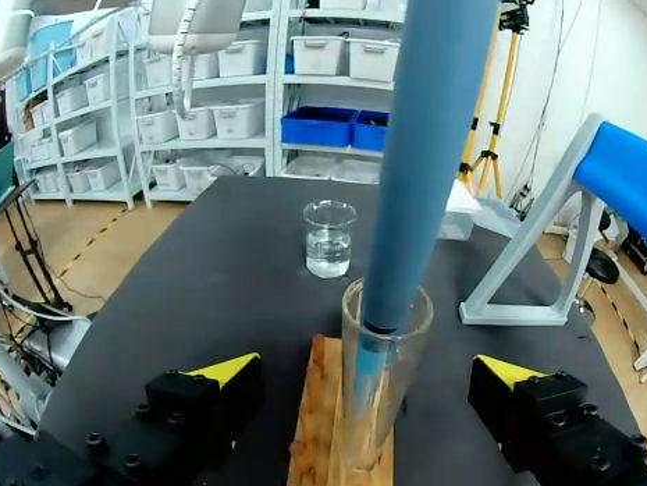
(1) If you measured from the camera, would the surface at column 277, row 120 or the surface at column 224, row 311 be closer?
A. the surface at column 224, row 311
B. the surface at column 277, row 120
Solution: A. the surface at column 224, row 311
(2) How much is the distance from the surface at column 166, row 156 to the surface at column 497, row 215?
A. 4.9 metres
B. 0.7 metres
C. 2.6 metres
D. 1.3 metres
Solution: C. 2.6 metres
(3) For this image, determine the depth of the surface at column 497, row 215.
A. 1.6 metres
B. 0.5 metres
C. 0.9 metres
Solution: B. 0.5 metres
